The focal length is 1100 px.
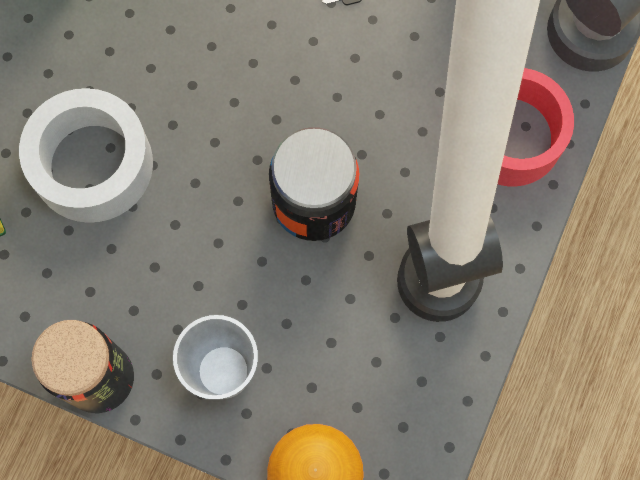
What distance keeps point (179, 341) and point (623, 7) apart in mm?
460

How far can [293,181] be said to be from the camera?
90.3cm

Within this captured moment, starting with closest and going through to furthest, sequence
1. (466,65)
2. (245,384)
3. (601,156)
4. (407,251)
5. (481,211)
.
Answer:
1. (466,65)
2. (481,211)
3. (245,384)
4. (407,251)
5. (601,156)

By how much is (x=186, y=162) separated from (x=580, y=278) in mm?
969

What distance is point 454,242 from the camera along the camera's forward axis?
2.651 ft

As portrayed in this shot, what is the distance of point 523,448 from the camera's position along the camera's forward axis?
5.682 ft

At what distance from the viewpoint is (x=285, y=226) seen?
97.9 centimetres

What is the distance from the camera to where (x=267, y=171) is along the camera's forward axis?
3.322 ft

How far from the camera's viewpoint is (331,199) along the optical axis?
89.9 cm

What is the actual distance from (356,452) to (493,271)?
186mm

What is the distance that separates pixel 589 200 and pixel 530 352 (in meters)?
0.278

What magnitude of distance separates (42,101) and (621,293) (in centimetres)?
109.4

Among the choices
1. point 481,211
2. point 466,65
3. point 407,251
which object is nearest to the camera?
point 466,65

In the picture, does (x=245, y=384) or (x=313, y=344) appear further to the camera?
(x=313, y=344)

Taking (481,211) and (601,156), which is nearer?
(481,211)

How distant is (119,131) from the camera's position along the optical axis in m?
1.011

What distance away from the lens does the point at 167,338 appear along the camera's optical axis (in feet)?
3.192

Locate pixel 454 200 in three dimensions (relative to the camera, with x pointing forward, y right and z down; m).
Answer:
(0.749, 0.091, -0.027)

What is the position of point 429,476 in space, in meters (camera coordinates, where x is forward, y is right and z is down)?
(0.944, 0.094, 0.202)

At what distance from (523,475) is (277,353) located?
2.864ft

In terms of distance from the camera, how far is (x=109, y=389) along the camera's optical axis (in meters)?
0.881

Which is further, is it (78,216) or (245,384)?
(78,216)

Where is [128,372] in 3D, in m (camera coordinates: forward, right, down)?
(0.930, -0.161, 0.112)
